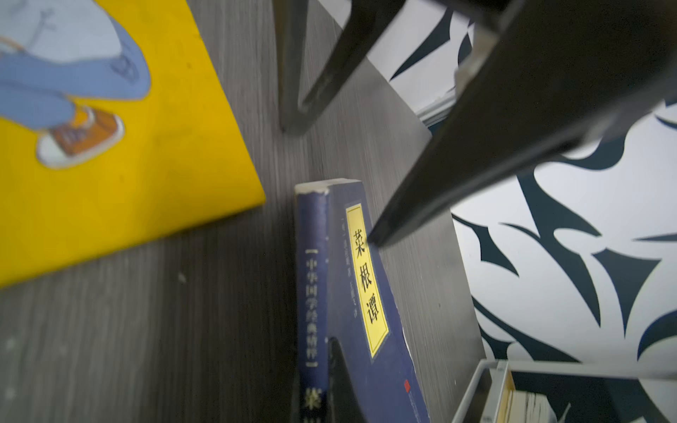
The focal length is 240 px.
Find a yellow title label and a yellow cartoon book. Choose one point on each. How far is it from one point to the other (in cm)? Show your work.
Yellow title label: pixel (367, 285), depth ≈ 15.8 cm
Yellow cartoon book: pixel (125, 162), depth ≈ 7.3 cm
Difference in the image plane ≈ 10.8 cm
Depth difference = 15.8 - 7.3 = 8.5 cm
Total distance = √(difference in the image plane² + depth difference²) = √(10.8² + 8.5²) = 13.7 cm
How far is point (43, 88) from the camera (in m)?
0.065
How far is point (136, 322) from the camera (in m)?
0.081
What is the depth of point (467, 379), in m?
0.316
